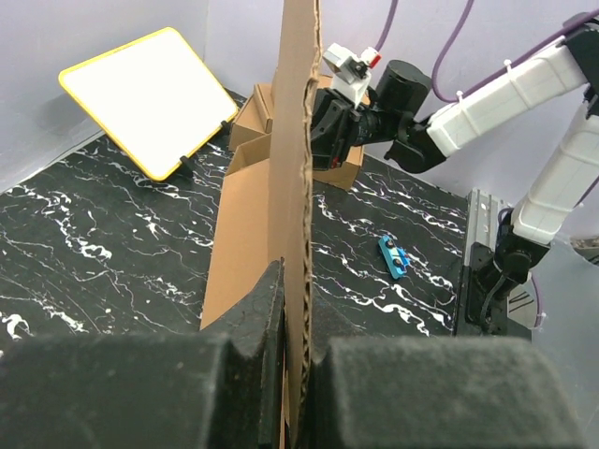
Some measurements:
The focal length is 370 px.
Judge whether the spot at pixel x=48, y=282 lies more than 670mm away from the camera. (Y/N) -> N
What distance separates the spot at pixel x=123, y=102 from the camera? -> About 594mm
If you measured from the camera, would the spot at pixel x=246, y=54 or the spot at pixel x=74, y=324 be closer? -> The spot at pixel x=74, y=324
